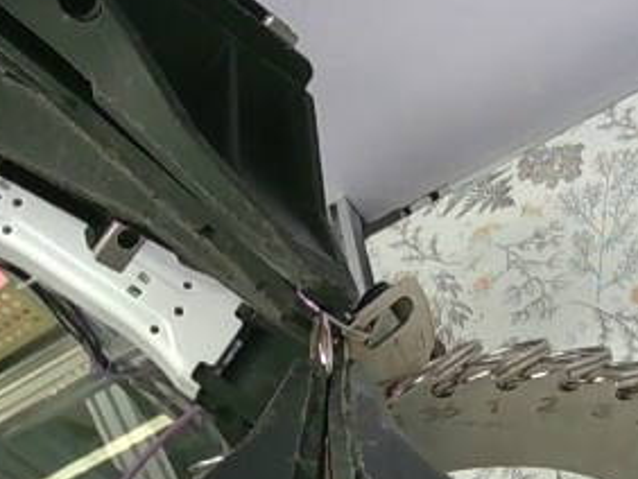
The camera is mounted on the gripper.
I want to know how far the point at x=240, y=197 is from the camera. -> 17 centimeters
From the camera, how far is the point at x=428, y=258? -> 74 centimeters
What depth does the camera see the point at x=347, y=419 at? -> 11 centimeters
